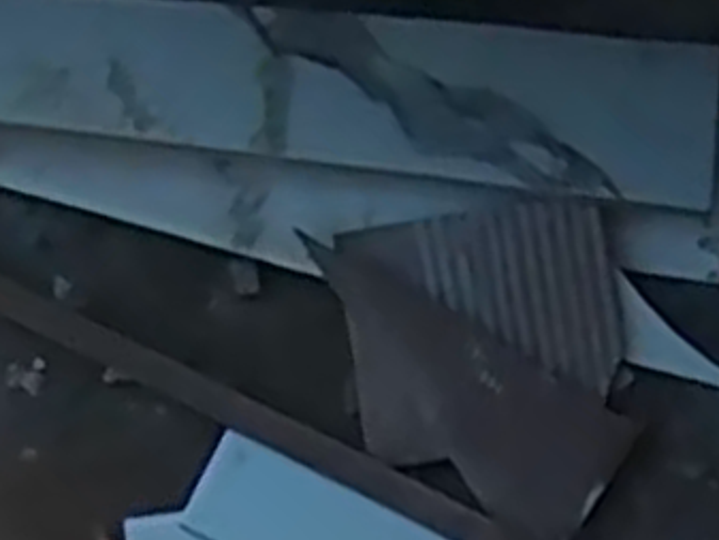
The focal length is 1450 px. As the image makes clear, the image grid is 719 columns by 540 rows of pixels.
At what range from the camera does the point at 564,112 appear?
0.59 meters

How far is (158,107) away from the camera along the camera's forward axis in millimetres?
595

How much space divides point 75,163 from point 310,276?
0.11 metres

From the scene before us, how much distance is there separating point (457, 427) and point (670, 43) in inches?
7.26

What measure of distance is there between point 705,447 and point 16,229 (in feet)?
1.01

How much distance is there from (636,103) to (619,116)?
0.035 ft

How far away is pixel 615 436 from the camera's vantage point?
57.9cm

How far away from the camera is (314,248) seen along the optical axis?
59.6 centimetres

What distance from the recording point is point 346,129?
592 millimetres

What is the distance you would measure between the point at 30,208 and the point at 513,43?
0.716 feet

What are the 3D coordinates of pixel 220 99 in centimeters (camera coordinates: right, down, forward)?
(-5.5, -6.8, 59.7)

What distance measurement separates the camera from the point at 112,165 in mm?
609

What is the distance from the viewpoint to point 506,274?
589 mm

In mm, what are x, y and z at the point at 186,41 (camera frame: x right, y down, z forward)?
(-70, -92, 607)

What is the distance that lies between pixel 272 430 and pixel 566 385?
0.396ft

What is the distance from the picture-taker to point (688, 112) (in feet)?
1.95

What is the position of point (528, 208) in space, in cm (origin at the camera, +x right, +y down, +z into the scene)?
(6.8, -2.5, 58.9)

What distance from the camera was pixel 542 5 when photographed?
0.61 m
